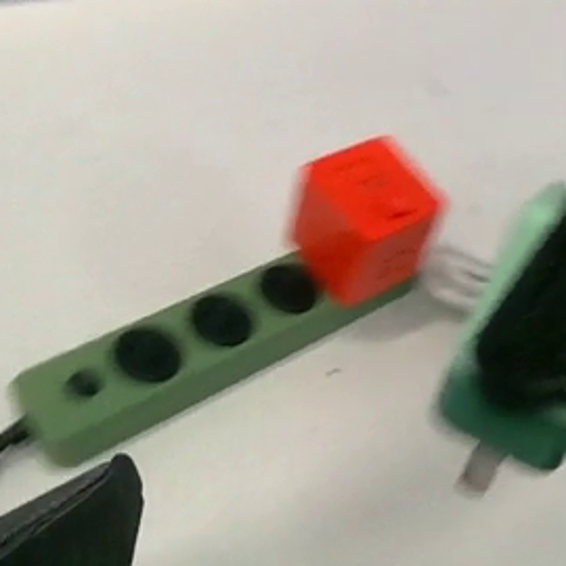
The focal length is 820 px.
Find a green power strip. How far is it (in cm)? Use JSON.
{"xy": [95, 395], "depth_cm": 40.3}
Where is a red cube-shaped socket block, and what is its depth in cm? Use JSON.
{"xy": [365, 214], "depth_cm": 42.5}
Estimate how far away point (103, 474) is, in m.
0.133
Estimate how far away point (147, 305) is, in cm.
47.5
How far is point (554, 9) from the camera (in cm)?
76.8
